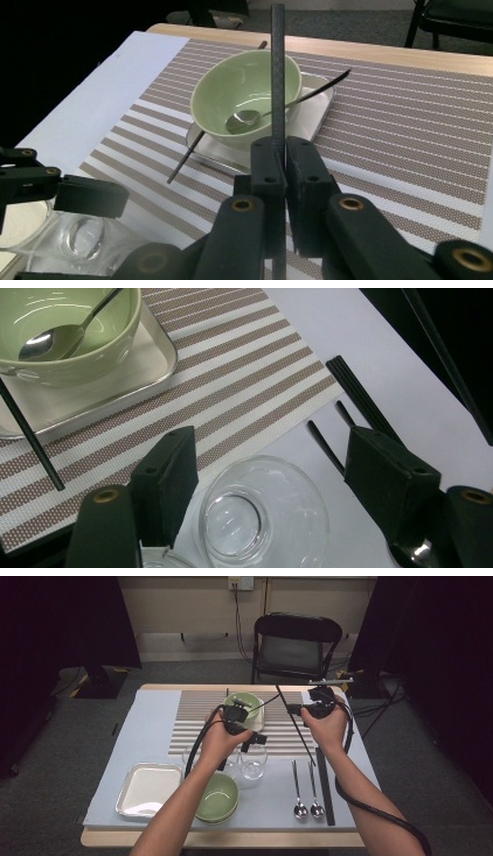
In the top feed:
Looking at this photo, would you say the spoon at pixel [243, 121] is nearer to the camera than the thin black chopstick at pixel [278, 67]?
No
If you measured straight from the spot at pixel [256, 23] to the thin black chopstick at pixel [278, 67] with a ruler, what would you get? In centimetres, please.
172.3 cm
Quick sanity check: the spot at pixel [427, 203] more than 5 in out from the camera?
Yes
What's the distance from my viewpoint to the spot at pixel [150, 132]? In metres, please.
0.400 m
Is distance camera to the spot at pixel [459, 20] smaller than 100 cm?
Yes
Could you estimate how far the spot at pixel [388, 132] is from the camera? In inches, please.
11.3 in
